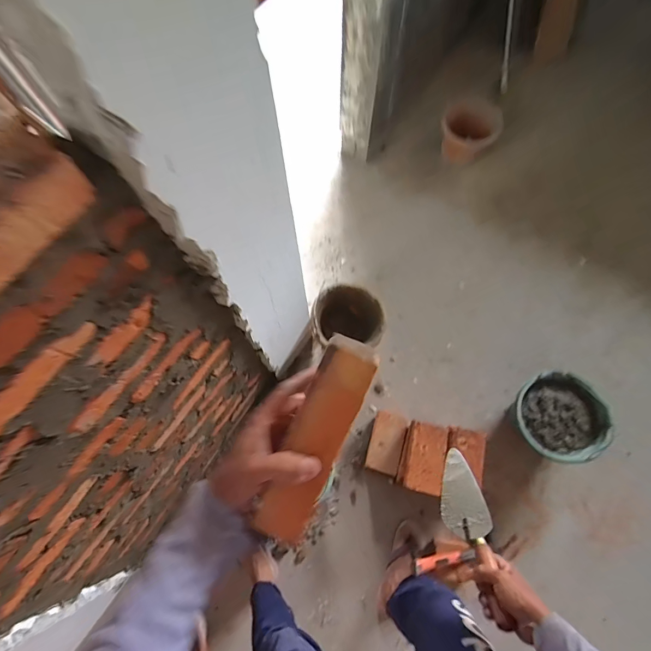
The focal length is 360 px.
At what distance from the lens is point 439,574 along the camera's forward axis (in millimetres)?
1052

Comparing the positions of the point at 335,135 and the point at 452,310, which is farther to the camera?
the point at 335,135

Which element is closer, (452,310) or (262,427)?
(262,427)

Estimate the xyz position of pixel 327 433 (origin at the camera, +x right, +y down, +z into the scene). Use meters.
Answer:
(0.002, 0.095, 0.313)

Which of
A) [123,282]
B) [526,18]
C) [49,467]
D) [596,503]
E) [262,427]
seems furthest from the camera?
[526,18]

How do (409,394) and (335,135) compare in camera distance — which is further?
(335,135)

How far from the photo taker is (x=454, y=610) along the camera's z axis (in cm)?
63.6

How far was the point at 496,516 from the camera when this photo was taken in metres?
1.237

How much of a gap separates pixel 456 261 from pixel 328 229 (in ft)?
1.691

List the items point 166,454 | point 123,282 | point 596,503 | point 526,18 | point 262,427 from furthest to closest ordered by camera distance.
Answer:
1. point 526,18
2. point 596,503
3. point 166,454
4. point 123,282
5. point 262,427

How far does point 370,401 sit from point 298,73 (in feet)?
5.004

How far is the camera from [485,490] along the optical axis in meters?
1.261

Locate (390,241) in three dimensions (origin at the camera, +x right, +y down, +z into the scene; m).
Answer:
(0.266, -0.342, 1.462)

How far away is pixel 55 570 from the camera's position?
0.686 meters

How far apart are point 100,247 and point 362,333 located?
3.124 ft

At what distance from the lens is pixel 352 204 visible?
147.6 centimetres

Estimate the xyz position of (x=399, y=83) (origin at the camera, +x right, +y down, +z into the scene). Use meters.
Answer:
(0.271, -0.887, 1.321)

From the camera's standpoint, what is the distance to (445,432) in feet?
3.405

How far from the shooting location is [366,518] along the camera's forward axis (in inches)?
45.74

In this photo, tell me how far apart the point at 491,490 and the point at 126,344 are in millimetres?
1263

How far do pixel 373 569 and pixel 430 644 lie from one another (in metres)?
0.580

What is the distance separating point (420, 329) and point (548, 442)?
52.8 centimetres

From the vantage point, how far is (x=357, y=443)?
1223 mm
